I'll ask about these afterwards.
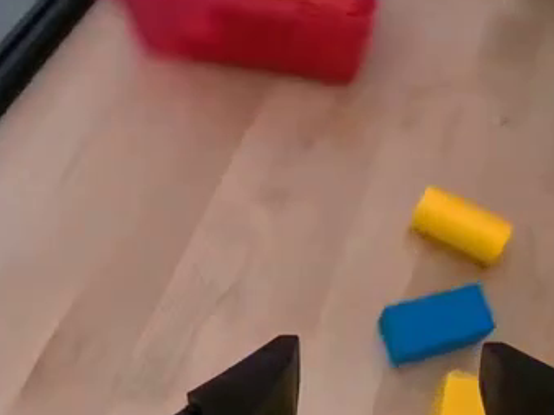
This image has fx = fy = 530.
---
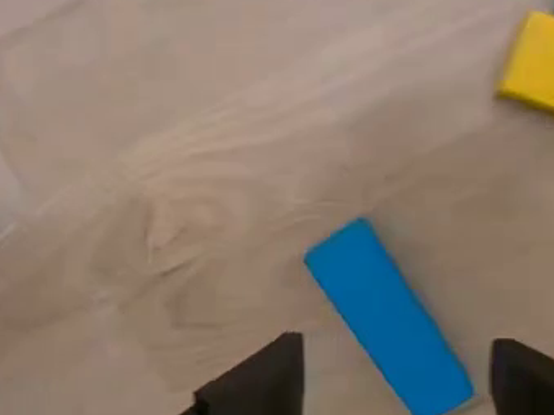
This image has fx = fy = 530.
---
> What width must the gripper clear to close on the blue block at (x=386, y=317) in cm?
approximately 2.6 cm
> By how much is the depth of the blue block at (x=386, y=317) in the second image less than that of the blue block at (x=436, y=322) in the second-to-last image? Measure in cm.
11.7 cm
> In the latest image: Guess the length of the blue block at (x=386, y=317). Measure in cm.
approximately 7.7 cm
